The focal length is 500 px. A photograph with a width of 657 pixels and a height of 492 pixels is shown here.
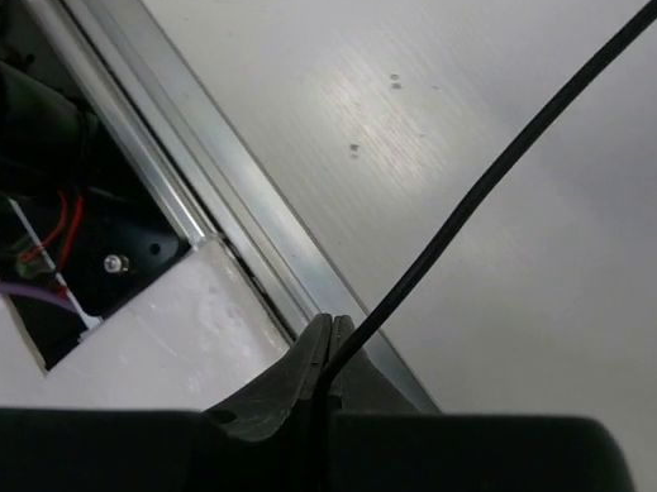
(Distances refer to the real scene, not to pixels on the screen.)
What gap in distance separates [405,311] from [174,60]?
19.5 cm

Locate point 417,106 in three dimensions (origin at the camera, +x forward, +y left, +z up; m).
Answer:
(0.257, -0.046, 0.072)

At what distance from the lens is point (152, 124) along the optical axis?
291mm

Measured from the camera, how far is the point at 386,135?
259 mm

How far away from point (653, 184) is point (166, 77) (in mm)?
265

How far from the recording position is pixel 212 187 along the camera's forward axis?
277mm

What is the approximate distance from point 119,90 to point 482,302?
0.783 feet

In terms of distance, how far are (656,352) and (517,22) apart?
175mm

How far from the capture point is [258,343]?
10.02 inches

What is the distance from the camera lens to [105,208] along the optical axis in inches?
11.06

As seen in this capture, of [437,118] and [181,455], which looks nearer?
[181,455]

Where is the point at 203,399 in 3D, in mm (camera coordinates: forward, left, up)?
(259, 65, -80)

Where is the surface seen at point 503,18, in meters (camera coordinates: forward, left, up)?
(0.252, -0.089, 0.116)

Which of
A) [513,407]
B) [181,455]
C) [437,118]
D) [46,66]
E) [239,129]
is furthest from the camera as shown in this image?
[46,66]

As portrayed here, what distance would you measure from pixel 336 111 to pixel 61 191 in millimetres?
158

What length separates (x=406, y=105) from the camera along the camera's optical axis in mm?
258

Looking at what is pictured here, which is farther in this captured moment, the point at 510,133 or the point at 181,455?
the point at 510,133

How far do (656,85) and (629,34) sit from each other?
0.092 feet

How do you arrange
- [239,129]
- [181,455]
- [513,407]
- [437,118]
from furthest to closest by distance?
[239,129] > [437,118] > [513,407] > [181,455]

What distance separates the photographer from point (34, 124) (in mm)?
244

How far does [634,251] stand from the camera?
8.96 inches

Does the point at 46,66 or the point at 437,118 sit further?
the point at 46,66

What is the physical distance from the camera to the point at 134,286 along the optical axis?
27.3 centimetres
